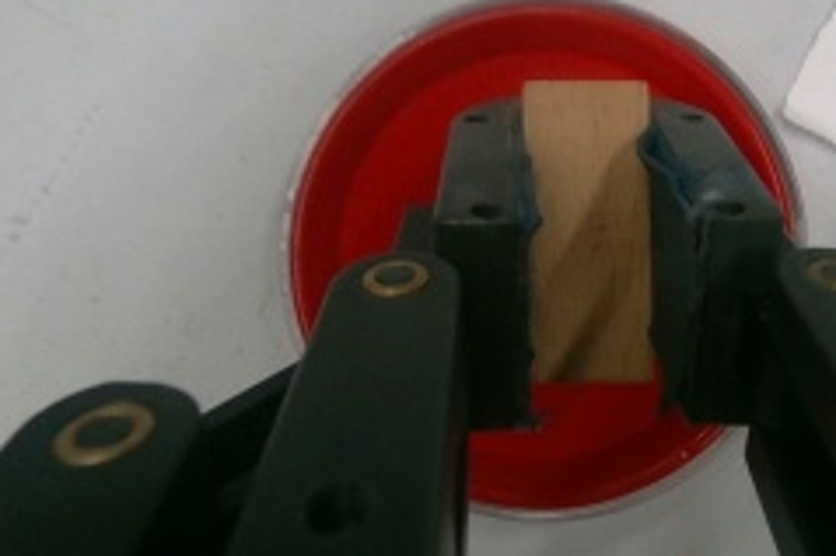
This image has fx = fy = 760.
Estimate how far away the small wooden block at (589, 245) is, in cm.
9.8
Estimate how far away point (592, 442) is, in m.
0.113
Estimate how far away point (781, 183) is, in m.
0.111
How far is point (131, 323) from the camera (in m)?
0.132
